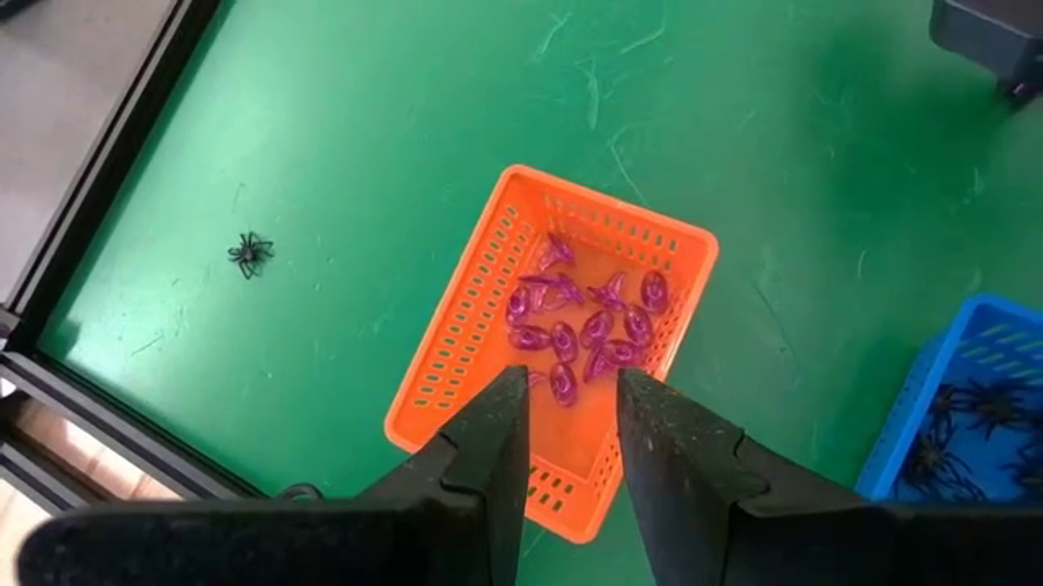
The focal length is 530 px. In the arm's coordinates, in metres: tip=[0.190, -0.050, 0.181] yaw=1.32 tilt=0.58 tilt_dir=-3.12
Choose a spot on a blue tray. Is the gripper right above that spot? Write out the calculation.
Blue tray: at (986, 352)
Spot straight below the gripper: (605, 401)
Error right in the image ≈ 0.176 m
Error up in the image ≈ 0.020 m
Image right, in the arm's axes = (cos(yaw), sin(yaw)) = (cos(1.32), sin(1.32)) = (0.248, 0.969)
Image up, in the arm's axes = (-sin(yaw), cos(yaw)) = (-0.969, 0.248)
Move = error right × image right + error up × image up = 0.176 × (0.248, 0.969) + 0.020 × (-0.969, 0.248) = (0.024, 0.176) m
New position = tip + move = (0.190, -0.050) + (0.024, 0.176) = (0.214, 0.126) m
Length of the move = √(0.024² + 0.176²) = 0.178 m
Lined up (within 0.02 m)? 0.178 ≥ 0.02, so no
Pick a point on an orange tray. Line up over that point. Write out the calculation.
Orange tray: at (624, 238)
Spot straight below the gripper: (605, 401)
Error right in the image ≈ 0.015 m
Error up in the image ≈ 0.084 m
Image right, in the arm's axes = (cos(yaw), sin(yaw)) = (cos(1.32), sin(1.32)) = (0.248, 0.969)
Image up, in the arm's axes = (-sin(yaw), cos(yaw)) = (-0.969, 0.248)
Move = error right × image right + error up × image up = 0.015 × (0.248, 0.969) + 0.084 × (-0.969, 0.248) = (-0.078, 0.035) m
New position = tip + move = (0.190, -0.050) + (-0.078, 0.035) = (0.112, -0.015) m
Length of the move = √((-0.078)² + 0.035²) = 0.085 m
Lined up before moving (within 0.02 m)? 0.085 ≥ 0.02, so no
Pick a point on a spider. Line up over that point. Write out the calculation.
Spider: at (251, 253)
Spot straight below the gripper: (605, 401)
Error right in the image ≈ -0.239 m
Error up in the image ≈ 0.103 m
Image right, in the arm's axes = (cos(yaw), sin(yaw)) = (cos(1.32), sin(1.32)) = (0.248, 0.969)
Image up, in the arm's axes = (-sin(yaw), cos(yaw)) = (-0.969, 0.248)
Move = error right × image right + error up × image up = -0.239 × (0.248, 0.969) + 0.103 × (-0.969, 0.248) = (-0.159, -0.206) m
New position = tip + move = (0.190, -0.050) + (-0.159, -0.206) = (0.031, -0.256) m
Length of the move = √((-0.159)² + (-0.206)²) = 0.260 m
Lined up before moving (within 0.02 m)? 0.260 ≥ 0.02, so no
